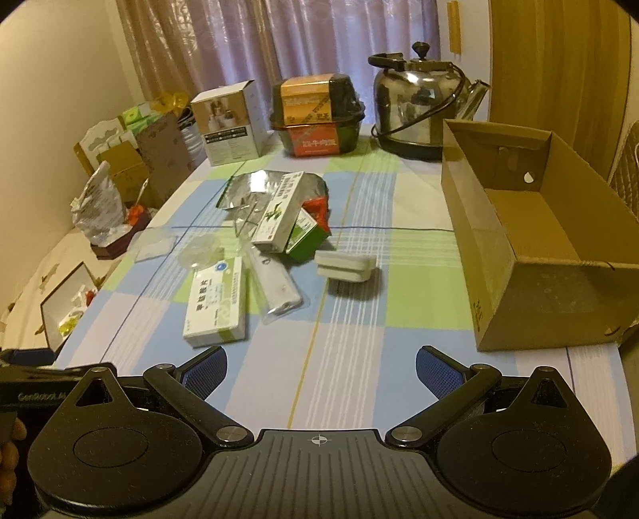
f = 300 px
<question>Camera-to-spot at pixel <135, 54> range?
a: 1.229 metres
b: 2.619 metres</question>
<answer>a: 1.229 metres</answer>
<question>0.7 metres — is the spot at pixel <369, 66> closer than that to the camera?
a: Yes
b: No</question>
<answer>b: No</answer>
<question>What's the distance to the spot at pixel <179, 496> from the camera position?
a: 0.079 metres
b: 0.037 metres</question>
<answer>b: 0.037 metres</answer>
